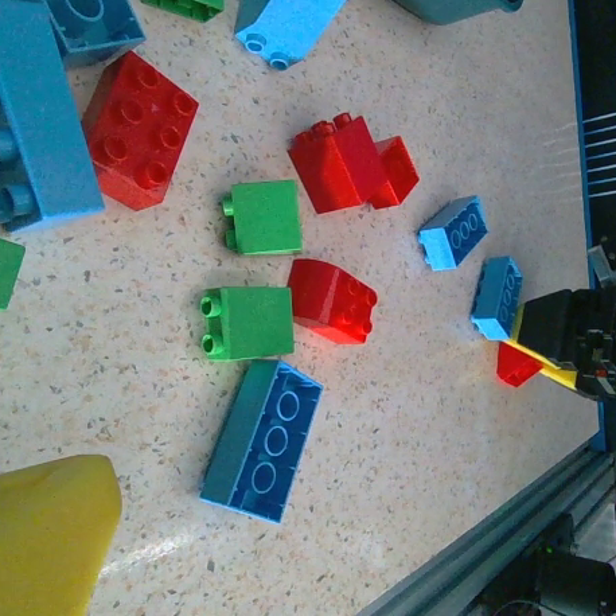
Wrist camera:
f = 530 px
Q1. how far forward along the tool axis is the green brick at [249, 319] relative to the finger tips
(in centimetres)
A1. 13.1

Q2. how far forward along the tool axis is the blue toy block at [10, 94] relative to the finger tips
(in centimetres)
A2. 8.8

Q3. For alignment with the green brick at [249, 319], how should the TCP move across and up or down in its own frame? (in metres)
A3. left 0.055, down 0.042

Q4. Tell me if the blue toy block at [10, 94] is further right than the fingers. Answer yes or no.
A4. No.

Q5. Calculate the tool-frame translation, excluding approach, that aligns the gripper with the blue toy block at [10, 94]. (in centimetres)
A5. left 10.5, up 5.6

